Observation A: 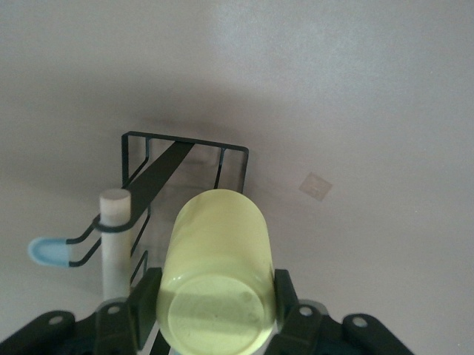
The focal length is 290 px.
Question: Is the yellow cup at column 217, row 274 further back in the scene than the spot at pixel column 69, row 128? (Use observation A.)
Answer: No.

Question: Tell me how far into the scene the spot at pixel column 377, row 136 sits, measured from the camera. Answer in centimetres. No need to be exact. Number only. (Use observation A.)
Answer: 29

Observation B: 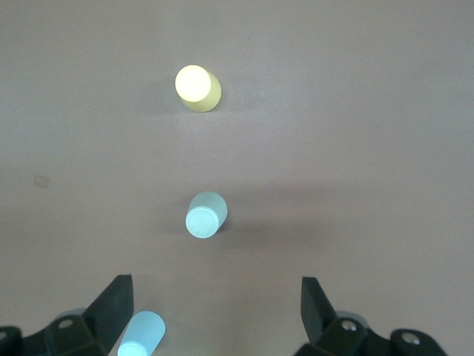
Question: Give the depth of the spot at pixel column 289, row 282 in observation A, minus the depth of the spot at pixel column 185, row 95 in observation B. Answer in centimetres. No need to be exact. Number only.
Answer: -31

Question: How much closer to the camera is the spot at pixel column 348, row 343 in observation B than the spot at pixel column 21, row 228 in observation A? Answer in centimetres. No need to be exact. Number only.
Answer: 25

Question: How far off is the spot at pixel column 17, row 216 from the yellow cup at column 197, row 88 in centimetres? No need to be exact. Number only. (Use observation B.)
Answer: 46

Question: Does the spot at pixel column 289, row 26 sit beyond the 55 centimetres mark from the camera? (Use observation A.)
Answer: No.

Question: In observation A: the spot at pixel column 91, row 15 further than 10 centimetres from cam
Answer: Yes.

